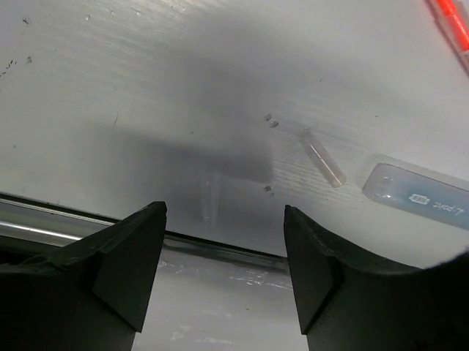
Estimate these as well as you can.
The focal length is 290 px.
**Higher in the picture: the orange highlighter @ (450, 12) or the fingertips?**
The orange highlighter @ (450, 12).

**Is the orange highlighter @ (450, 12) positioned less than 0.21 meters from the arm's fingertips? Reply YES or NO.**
YES.

